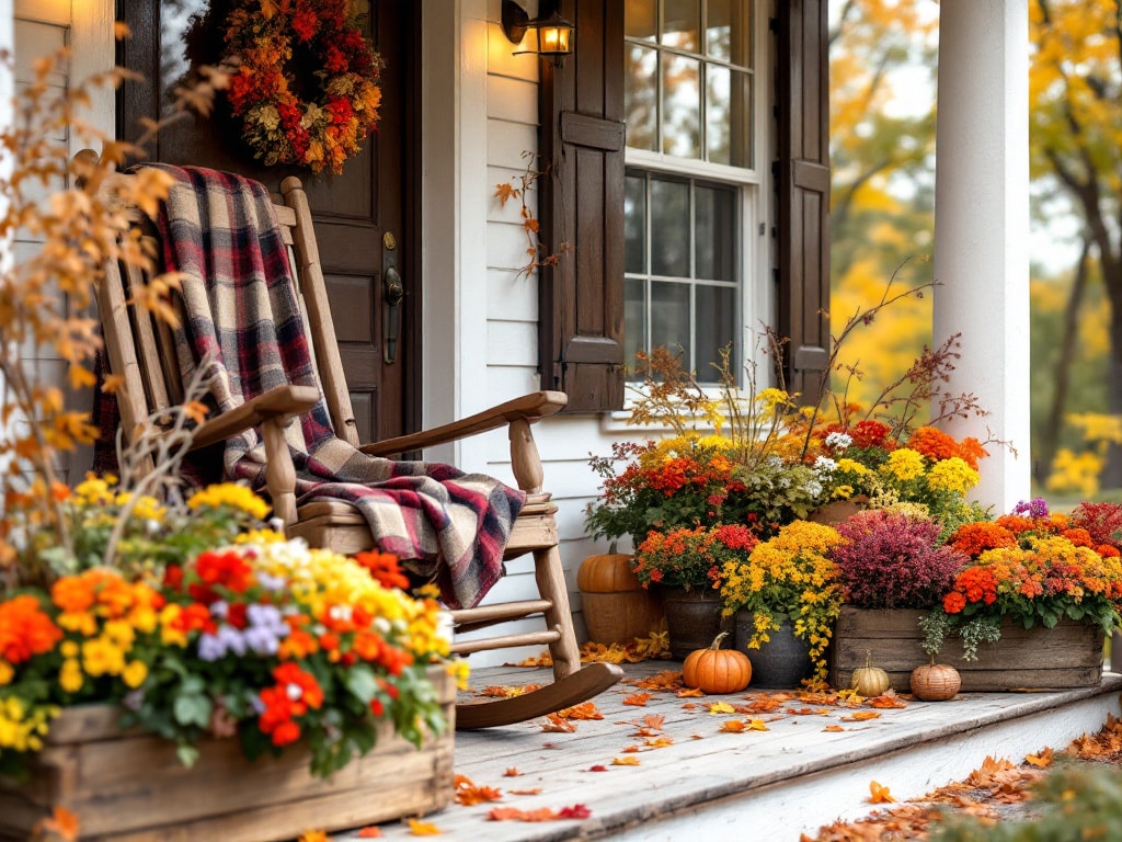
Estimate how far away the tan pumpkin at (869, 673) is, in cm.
323.8
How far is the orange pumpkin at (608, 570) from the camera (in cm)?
385.9
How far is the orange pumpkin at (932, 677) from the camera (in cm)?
321.7
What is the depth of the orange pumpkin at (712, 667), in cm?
329.1
